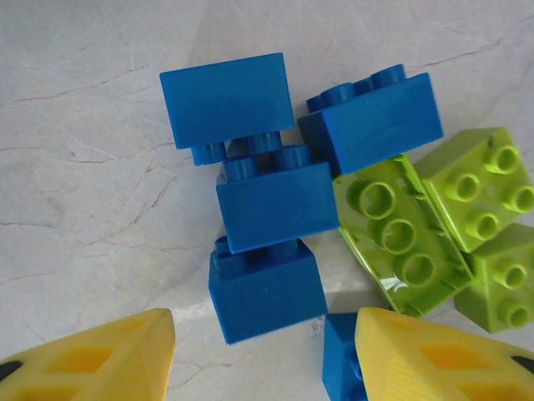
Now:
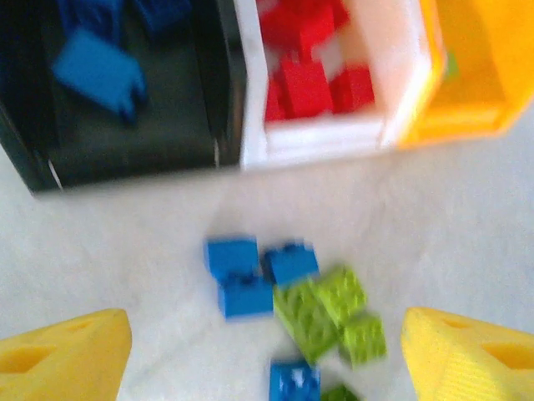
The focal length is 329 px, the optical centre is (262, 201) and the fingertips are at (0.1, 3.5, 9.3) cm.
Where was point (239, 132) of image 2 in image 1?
out of view
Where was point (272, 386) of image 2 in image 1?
[327, 358]
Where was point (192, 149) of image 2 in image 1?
out of view
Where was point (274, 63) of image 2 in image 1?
out of view
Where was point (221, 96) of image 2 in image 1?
out of view
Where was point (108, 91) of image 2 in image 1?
out of view
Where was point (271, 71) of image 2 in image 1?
out of view
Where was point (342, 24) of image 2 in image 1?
out of view
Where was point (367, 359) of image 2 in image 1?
[527, 318]
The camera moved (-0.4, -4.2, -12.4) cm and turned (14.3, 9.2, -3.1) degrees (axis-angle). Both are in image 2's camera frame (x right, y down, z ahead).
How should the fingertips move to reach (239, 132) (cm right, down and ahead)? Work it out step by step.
Match in image 1: out of view, so can't triangulate
Estimated depth ≈ 19.2 cm
Right of the camera = (x − centre x) × depth ÷ focal length = (239 − 262) × 19.2 ÷ 329 = -1.3 cm
Down from the camera = (y − centre y) × depth ÷ focal length = (132 − 201) × 19.2 ÷ 329 = -4.0 cm
Offset = (right, down, depth) − fingertips = (-1.3, -4.0, 19.2) − (0.1, 3.5, 9.3) = (-1.4, -7.5, 9.9) cm
Between the fingers? no
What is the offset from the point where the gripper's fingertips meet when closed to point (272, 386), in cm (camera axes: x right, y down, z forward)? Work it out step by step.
Match in image 1: (327, 358)
Lens distortion: small
With the camera's turn undone = (327, 358) rotated by (-14.3, -9.2, 3.1) degrees = (267, 473)
Parallax in y = 473 − 386 = 87 px
Pixels from centre = 473 − 201 = 272 px
Depth = (focal length × move down − pixels from centre × move ahead) ÷ parallax = (329 × (-4.2) − 272 × (-12.4)) ÷ 87 = (-1381.8 − (-3372.8)) ÷ 87 = 1991 ÷ 87 = 22.9 cm
Right of the camera = (x − centre x) × depth ÷ focal length = (272 − 262) × 22.9 ÷ 329 = 0.7 cm
Down from the camera = (y − centre y) × depth ÷ focal length = (386 − 201) × 22.9 ÷ 329 = 12.9 cm
Offset = (right, down, depth) − fingertips = (0.7, 12.9, 22.9) − (0.1, 3.5, 9.3) = (0.6, 9.4, 13.6) cm
Between the fingers? no
